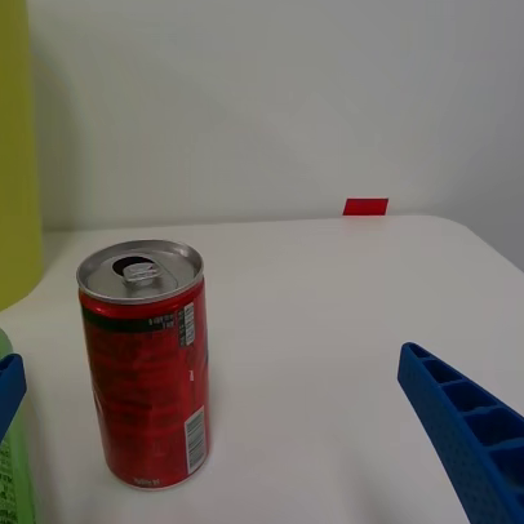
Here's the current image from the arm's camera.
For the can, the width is 2.0 inches.
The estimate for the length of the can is 4.4 inches.
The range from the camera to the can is 7.8 inches.
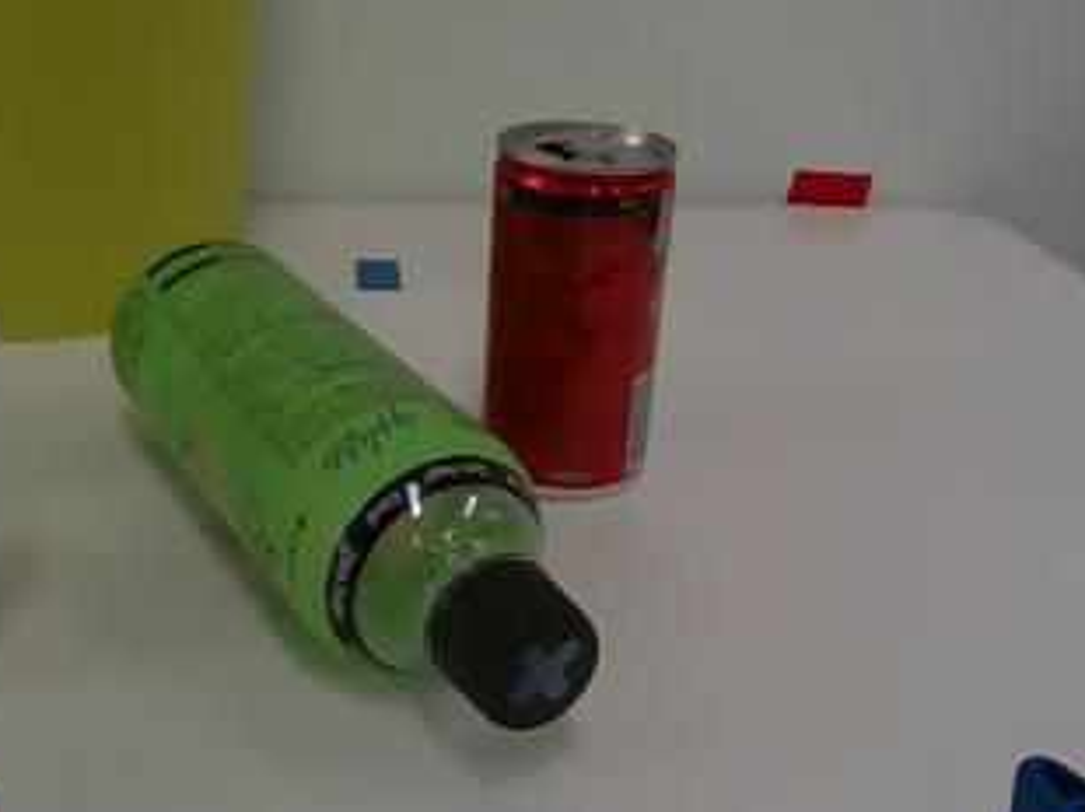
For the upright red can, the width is 2.0 inches.
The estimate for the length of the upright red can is 4.4 inches.
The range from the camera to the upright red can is 15.2 inches.
